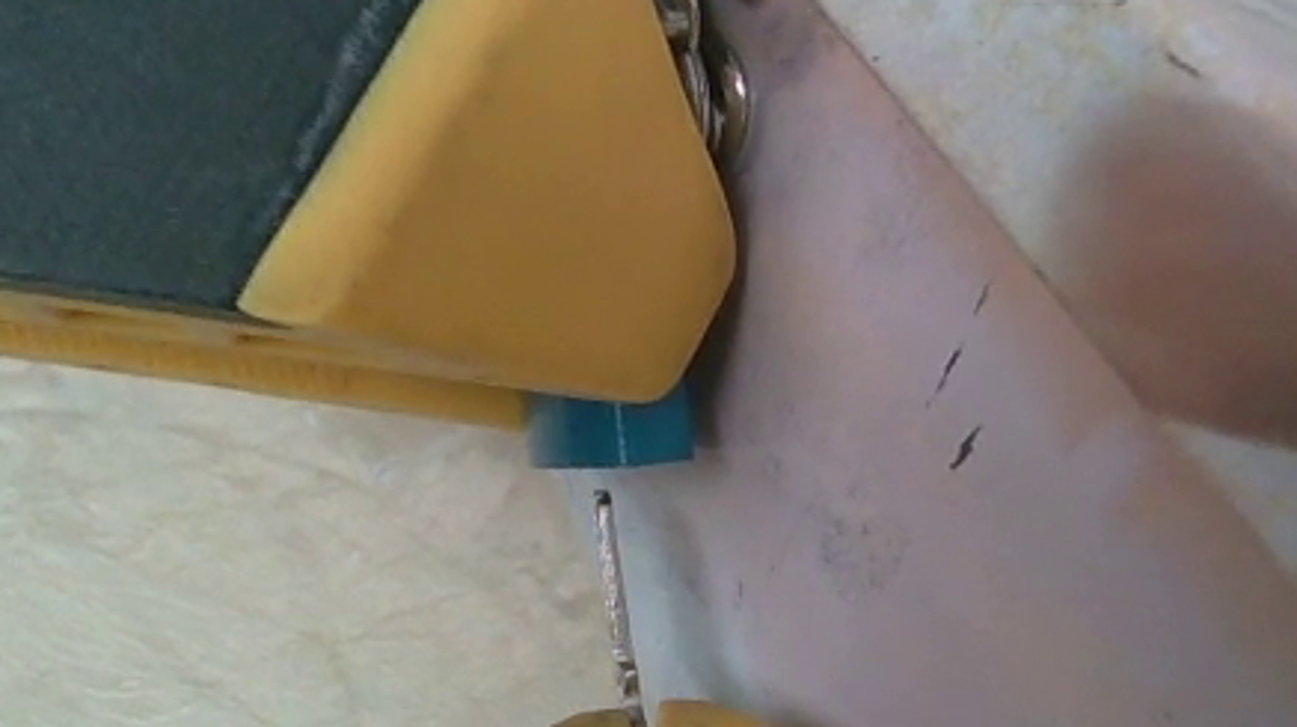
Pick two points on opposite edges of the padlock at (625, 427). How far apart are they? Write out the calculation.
True size ≈ 1.5 cm
Edges: (529, 440), (697, 419)
Size in pixels = sqrt((697 - 529)^2 + (440 - 419)^2) = 169 px
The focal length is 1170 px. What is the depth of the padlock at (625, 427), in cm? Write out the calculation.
Depth = focal length * true size / size in pixels = 1170 * 1.5 / 169 = 10.4 cm
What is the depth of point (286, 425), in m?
0.241
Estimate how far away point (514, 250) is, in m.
0.074
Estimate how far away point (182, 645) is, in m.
0.216
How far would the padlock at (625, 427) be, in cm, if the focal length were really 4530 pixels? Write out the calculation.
Depth = focal length * true size / size in pixels = 4530 * 1.5 / 169 = 40.2 cm
